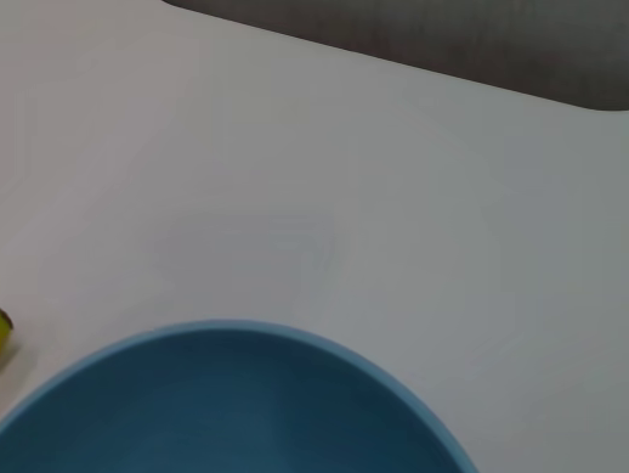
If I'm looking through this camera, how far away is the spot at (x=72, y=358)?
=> The spot at (x=72, y=358) sits about 34.6 cm away.
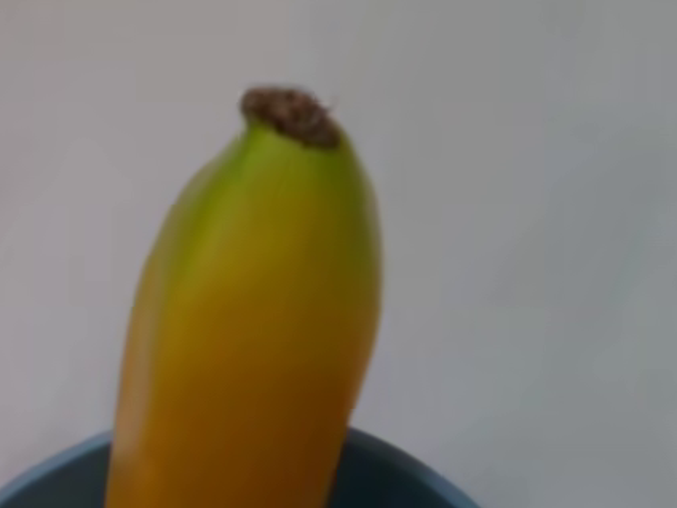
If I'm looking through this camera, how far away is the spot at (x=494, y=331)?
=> The spot at (x=494, y=331) sits about 29.9 cm away.
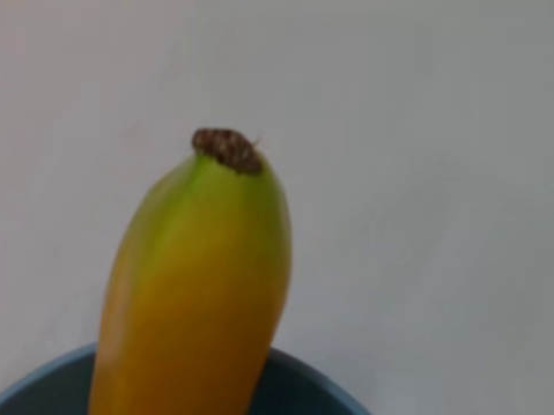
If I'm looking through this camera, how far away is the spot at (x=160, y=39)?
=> The spot at (x=160, y=39) sits about 34.7 cm away.
